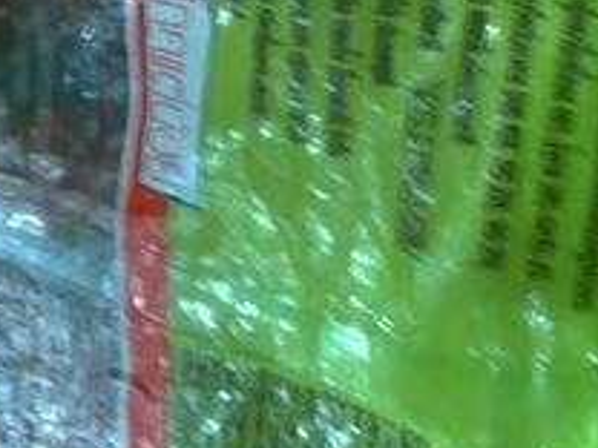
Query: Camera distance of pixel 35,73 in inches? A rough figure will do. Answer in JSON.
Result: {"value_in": 5}
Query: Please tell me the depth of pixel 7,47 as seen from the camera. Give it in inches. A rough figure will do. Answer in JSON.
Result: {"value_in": 6}
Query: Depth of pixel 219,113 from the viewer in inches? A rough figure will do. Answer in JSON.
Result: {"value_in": 4}
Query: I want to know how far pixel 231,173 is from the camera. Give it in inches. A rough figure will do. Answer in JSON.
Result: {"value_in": 4}
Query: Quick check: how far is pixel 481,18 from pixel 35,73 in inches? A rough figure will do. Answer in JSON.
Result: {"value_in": 3}
